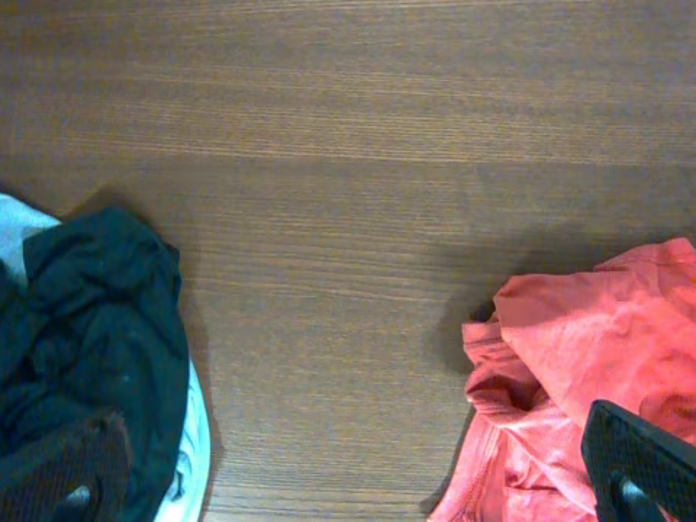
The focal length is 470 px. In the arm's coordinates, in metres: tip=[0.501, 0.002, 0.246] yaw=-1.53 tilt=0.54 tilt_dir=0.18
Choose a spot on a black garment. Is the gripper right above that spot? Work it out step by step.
Black garment: pixel (15, 360)
Where the gripper would land: (385, 335)
Offset right in the image ≈ -0.252 m
Offset up in the image ≈ -0.019 m
Image right, in the arm's axes = (cos(yaw), sin(yaw)) = (cos(-1.53), sin(-1.53)) = (0.041, -0.999)
Image up, in the arm's axes = (-sin(yaw), cos(yaw)) = (0.999, 0.041)
Move = offset right · image right + offset up · image up = -0.252 · (0.041, -0.999) + (-0.019) · (0.999, 0.041) = (-0.029, 0.251) m
Goal = tip + move = (0.501, 0.002) + (-0.029, 0.251) = (0.472, 0.253) m
Distance to move = √((-0.029)² + 0.251²) = 0.253 m
Lined up (within 0.02 m)? 0.253 ≥ 0.02, so no
